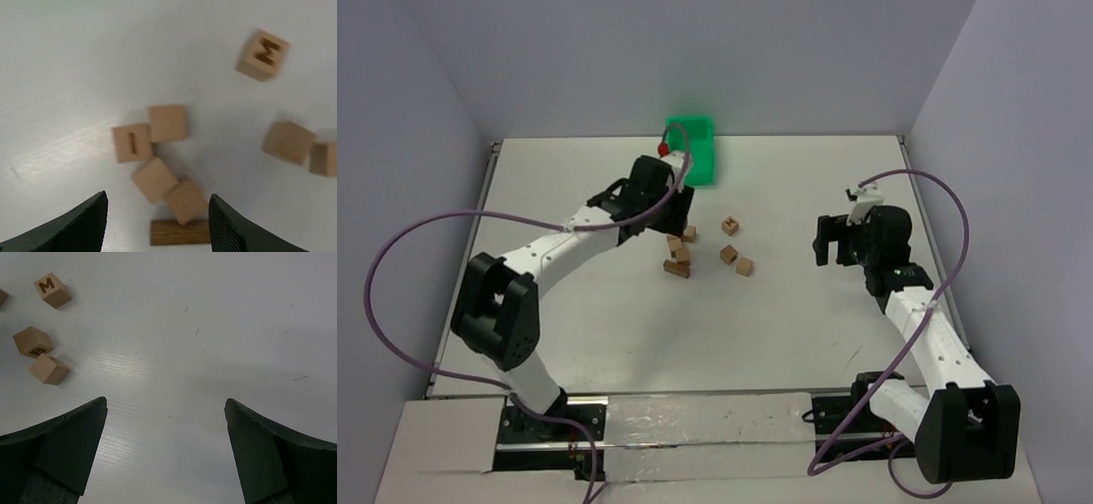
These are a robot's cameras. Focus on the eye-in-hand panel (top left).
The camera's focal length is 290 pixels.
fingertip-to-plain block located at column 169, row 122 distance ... 11 cm
